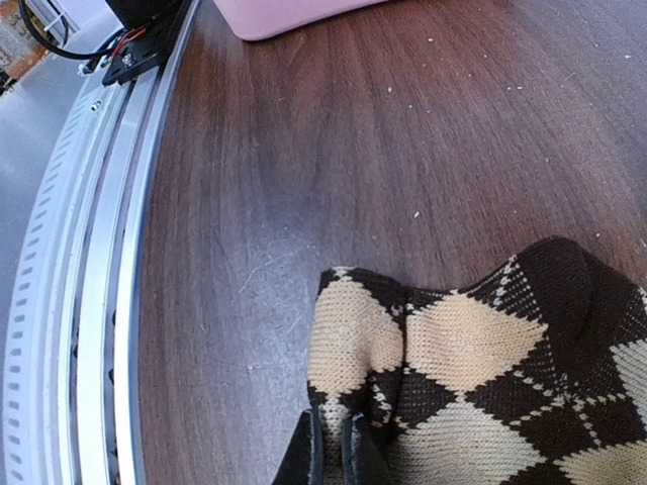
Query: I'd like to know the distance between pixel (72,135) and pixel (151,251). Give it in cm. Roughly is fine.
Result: 17 centimetres
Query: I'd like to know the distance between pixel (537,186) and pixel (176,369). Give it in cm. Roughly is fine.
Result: 16 centimetres
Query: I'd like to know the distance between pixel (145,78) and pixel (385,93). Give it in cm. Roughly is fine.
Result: 20 centimetres
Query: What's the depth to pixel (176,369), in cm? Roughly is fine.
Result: 12 centimetres
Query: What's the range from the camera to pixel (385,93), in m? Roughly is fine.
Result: 0.15 metres
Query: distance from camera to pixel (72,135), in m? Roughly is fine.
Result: 0.22 metres
